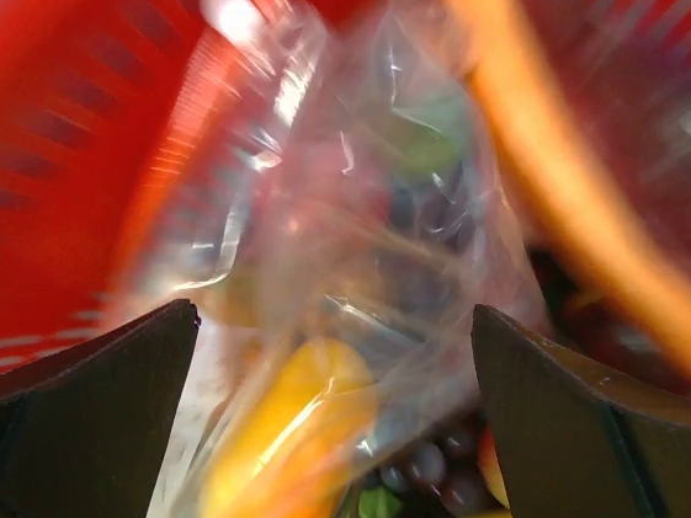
### How far is the plump yellow fruit at (x=283, y=462) from the end effector fingertips?
(1) 9 cm (2) 18 cm
1

